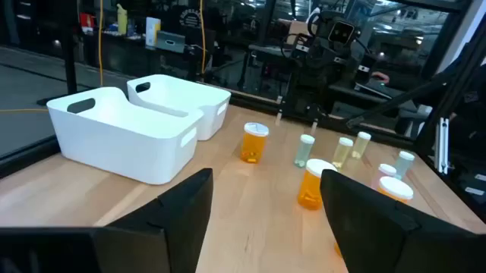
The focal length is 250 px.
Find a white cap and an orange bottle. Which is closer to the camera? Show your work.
White cap: at (255, 129), depth: about 44.7 cm
Orange bottle: at (309, 199), depth: about 37.1 cm
Comparison: 37.1 < 44.7
Closer to the camera: orange bottle
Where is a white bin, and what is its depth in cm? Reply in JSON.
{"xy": [132, 140], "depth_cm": 32.5}
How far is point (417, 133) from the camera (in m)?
0.742
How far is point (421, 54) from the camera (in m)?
2.548
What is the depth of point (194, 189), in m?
0.082
